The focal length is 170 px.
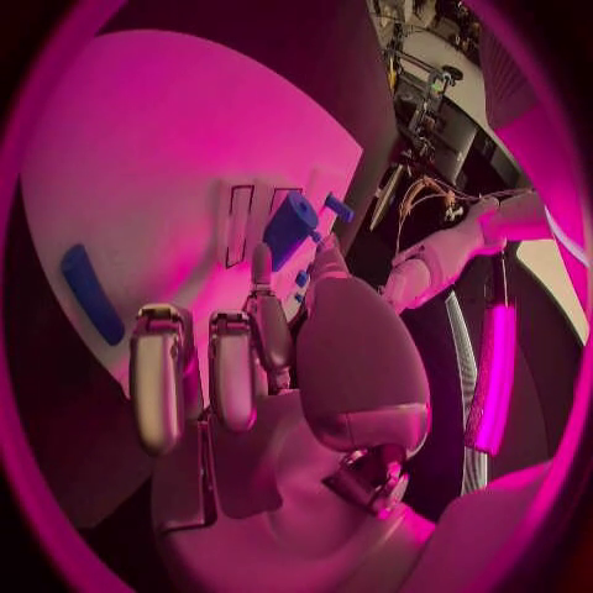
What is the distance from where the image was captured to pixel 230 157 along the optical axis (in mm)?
90

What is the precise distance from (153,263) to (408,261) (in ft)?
1.40

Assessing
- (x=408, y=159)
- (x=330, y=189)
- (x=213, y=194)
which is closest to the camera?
(x=213, y=194)

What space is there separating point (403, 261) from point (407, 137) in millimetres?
423

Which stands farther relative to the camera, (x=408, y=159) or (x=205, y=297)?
(x=408, y=159)

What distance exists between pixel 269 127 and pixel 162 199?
84mm

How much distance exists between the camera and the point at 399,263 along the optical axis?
34.0 cm

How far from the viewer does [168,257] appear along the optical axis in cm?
9.1

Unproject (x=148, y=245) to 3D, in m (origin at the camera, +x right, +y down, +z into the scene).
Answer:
(-0.085, -0.023, 0.075)

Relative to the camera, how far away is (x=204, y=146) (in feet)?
0.24

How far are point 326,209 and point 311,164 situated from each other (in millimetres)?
93

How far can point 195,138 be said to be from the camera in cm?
6.6

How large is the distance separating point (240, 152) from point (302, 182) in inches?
3.53

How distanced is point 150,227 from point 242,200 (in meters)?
0.06

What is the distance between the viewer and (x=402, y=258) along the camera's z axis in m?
0.34

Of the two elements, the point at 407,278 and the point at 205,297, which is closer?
the point at 205,297

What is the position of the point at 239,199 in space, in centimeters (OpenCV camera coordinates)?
(-3.7, -5.2, 10.3)

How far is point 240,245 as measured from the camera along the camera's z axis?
0.13 metres

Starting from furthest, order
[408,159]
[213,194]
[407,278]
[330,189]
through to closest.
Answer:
[408,159] > [407,278] > [330,189] > [213,194]

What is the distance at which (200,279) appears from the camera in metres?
0.13

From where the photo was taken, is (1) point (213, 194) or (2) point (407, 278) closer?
(1) point (213, 194)

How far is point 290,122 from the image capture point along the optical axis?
11.0 cm

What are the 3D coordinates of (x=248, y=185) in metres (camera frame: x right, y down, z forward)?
(-0.031, -0.060, 0.104)
